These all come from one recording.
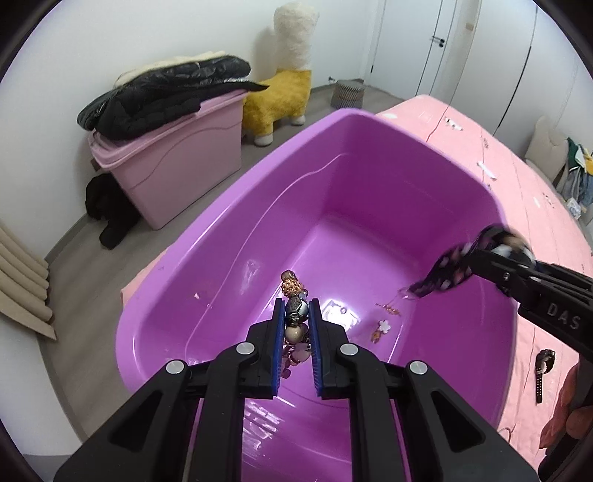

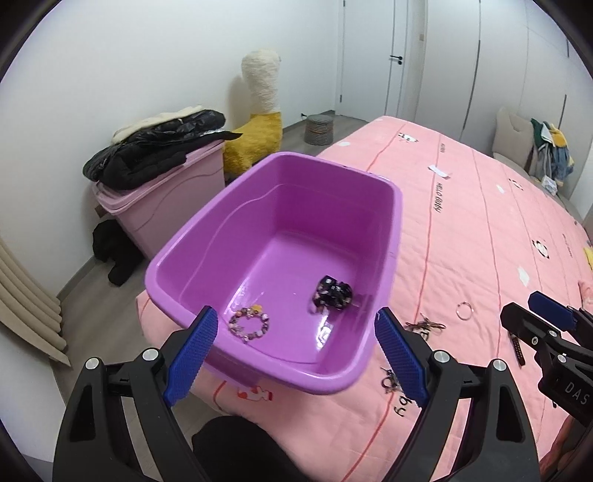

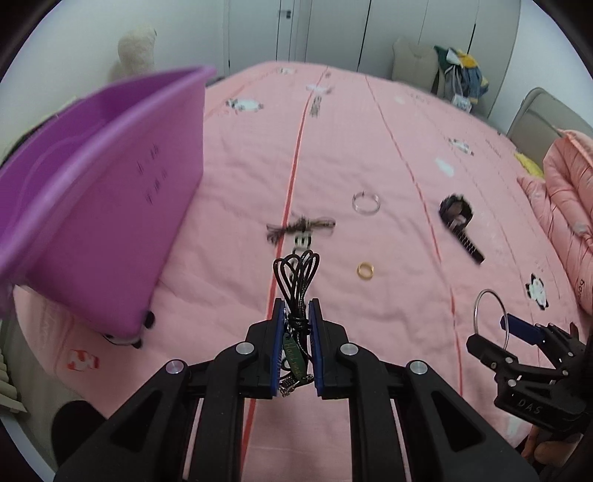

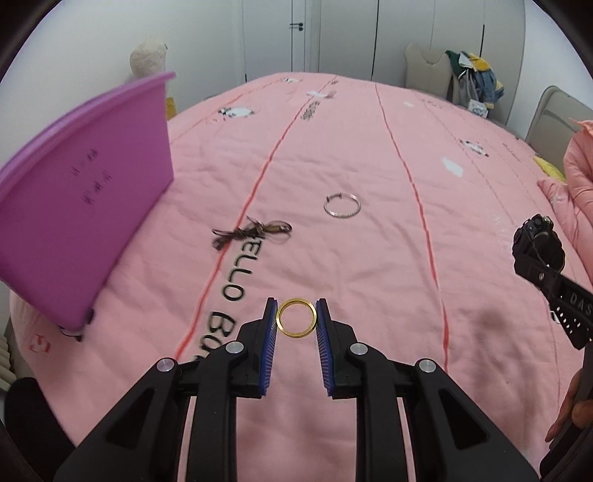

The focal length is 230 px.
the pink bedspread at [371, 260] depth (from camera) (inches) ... 10
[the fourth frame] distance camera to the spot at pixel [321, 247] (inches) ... 10
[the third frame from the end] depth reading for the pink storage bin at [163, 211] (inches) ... 36
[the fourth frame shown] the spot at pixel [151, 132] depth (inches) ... 9
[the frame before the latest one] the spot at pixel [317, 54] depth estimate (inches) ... 61
